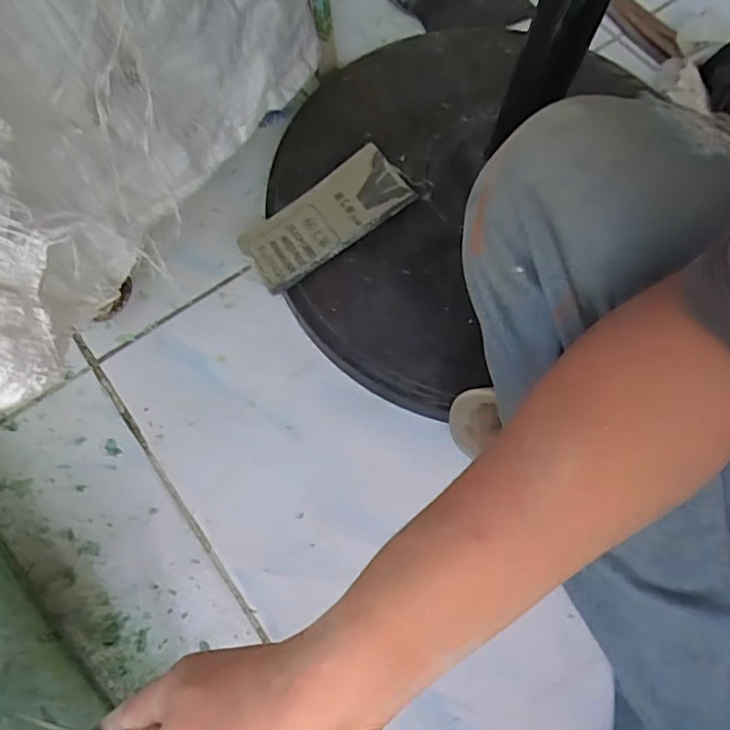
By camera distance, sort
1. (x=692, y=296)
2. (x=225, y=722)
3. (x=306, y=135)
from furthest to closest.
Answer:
(x=306, y=135) > (x=692, y=296) > (x=225, y=722)

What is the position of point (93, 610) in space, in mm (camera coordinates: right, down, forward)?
(-188, 171, 395)

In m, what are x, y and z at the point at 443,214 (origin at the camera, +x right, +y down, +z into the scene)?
(0.063, -0.120, 0.455)

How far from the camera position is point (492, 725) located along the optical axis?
36.7 cm

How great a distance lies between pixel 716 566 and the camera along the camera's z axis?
299 millimetres

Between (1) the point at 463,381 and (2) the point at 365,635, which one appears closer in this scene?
(2) the point at 365,635

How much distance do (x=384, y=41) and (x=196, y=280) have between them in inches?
13.10

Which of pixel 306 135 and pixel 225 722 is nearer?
pixel 225 722

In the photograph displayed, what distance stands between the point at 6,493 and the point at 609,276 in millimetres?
436

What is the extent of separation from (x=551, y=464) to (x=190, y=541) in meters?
0.293

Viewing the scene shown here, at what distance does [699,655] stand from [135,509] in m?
0.370

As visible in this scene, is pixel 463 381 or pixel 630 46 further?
pixel 630 46

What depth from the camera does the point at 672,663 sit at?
0.308 metres

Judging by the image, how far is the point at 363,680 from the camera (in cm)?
19.7

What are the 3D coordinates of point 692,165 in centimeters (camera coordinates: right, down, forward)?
(15.4, -9.4, 26.8)

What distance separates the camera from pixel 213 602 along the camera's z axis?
1.300 ft

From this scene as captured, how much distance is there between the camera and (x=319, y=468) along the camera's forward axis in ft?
1.406

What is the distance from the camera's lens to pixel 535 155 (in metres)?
0.275

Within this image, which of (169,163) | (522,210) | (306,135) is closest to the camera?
(522,210)

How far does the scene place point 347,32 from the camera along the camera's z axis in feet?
2.010

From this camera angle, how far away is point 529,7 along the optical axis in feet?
2.017

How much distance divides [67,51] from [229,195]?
221 mm

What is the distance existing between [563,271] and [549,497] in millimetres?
113
